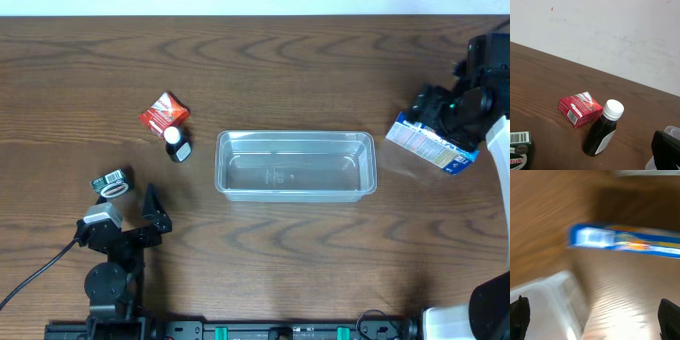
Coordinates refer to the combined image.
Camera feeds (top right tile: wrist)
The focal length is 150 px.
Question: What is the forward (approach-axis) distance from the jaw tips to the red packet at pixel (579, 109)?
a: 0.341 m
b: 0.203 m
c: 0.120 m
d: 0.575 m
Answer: b: 0.203 m

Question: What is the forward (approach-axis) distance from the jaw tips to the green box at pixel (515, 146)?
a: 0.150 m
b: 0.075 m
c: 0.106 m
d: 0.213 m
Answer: b: 0.075 m

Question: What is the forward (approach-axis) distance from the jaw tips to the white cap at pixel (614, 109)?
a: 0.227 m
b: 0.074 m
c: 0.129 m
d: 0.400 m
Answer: c: 0.129 m

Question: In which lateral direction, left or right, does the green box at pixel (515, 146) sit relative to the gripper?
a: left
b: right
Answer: a: left

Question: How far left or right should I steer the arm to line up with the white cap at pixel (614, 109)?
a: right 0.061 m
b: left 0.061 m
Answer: a: right 0.061 m

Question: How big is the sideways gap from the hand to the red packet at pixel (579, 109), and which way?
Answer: Right 0.008 m

